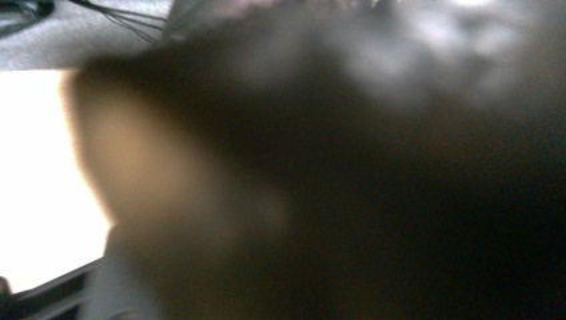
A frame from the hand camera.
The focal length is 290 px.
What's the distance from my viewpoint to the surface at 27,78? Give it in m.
0.260 m
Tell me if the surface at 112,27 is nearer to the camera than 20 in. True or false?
False
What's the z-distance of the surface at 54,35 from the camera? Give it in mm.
1154 mm
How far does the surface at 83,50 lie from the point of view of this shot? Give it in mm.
1142 mm
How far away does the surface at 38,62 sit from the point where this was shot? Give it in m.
1.069 m
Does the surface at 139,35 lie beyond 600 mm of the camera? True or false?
True
